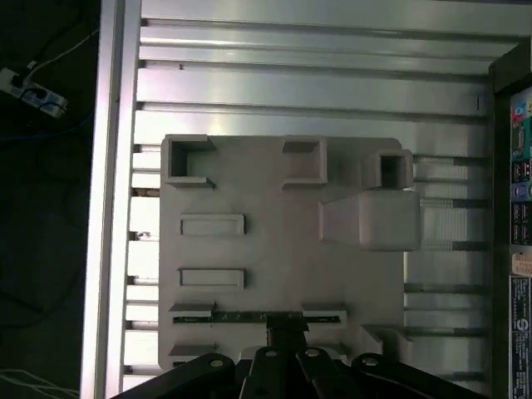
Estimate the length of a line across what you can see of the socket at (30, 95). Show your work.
Actual size ~ 7.4 cm
Edges: (26, 103), (36, 84)
Size in pixels = sqrt((36 - 26)**2 + (103 - 84)**2) = 21 px
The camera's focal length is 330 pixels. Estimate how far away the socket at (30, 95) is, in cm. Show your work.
Depth = focal length * actual size / size in pixels = 330 * 7.4 / 21 = 116.3 cm
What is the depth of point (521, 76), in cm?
26.2
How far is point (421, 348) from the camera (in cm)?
29.8
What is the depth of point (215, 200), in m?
0.29
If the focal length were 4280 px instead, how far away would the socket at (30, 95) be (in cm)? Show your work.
Depth = focal length * actual size / size in pixels = 4280 * 7.4 / 21 = 1508.2 cm
